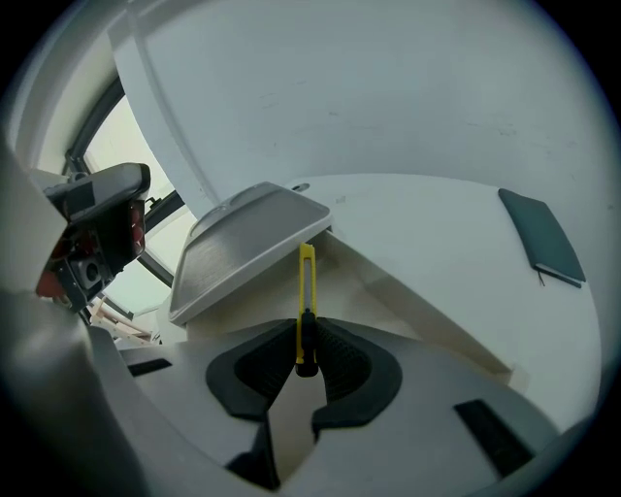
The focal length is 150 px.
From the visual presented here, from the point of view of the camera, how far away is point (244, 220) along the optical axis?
19.6 centimetres

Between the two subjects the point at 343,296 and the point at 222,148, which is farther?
the point at 222,148

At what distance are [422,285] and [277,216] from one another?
0.187 m

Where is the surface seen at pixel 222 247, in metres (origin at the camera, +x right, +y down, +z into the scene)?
(-0.109, 0.001, 0.165)

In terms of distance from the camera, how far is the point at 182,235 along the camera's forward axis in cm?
83.5

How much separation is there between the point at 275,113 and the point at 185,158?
34.5 cm

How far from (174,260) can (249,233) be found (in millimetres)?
1203

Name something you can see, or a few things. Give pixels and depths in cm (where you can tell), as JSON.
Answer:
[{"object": "yellow utility knife", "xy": [308, 292], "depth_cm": 11.2}, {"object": "open white box", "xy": [412, 312]}, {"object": "notebook", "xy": [543, 238]}]

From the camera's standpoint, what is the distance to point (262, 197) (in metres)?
0.242

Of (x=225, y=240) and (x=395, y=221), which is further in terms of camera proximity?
(x=395, y=221)

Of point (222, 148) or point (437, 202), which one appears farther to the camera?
point (222, 148)

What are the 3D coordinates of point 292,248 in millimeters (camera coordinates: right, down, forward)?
(-17, 2, 136)

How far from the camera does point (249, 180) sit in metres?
0.512

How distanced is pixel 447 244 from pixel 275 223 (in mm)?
233

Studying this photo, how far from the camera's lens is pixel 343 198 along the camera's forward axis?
321 mm

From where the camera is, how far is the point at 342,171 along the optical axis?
56.0 cm

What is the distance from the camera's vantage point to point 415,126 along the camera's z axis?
0.446 meters

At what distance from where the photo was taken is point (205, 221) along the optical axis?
25.1 cm
